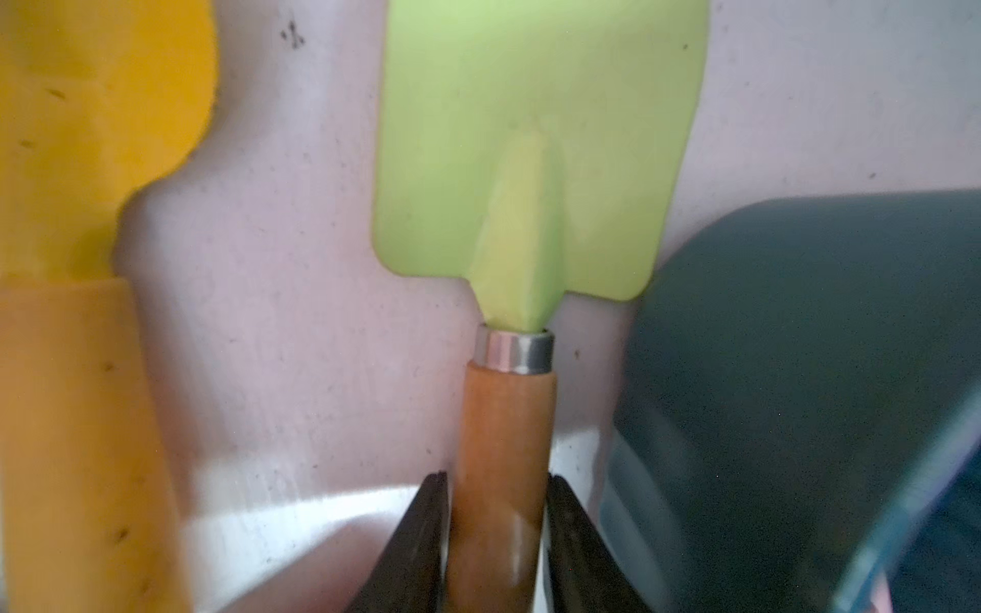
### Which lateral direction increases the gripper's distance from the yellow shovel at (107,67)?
right

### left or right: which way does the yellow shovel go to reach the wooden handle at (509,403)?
right

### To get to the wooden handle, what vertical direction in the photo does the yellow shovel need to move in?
down

